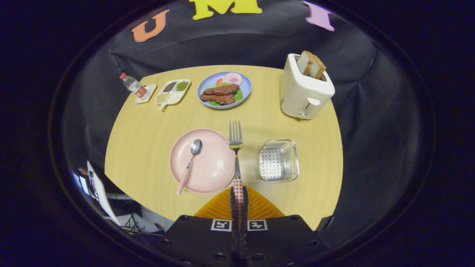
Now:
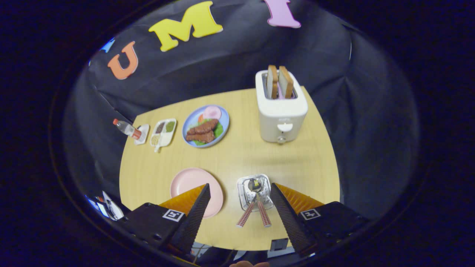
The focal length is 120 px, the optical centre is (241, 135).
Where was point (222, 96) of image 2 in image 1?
[244, 67]
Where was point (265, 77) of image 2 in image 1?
[296, 59]
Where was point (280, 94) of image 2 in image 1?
[311, 74]
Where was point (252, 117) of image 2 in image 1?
[273, 91]
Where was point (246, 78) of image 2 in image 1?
[269, 59]
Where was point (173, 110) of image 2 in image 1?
[187, 72]
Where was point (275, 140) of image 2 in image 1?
[296, 114]
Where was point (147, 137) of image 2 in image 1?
[152, 96]
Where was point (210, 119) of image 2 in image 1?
[230, 84]
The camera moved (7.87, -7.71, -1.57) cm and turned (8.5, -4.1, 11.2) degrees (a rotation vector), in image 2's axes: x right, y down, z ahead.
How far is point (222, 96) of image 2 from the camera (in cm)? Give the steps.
In image 1: (244, 67)
Lens distortion: too large to triangulate
Estimated depth: about 56.2 cm
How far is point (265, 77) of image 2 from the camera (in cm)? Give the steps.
In image 1: (296, 59)
Lens distortion: too large to triangulate
Estimated depth: about 34.1 cm
